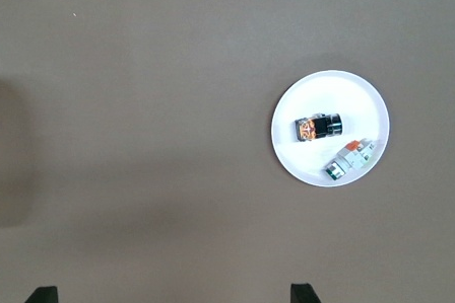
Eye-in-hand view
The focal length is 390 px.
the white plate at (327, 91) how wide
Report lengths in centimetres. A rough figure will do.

19

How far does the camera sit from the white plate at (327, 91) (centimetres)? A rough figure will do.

62

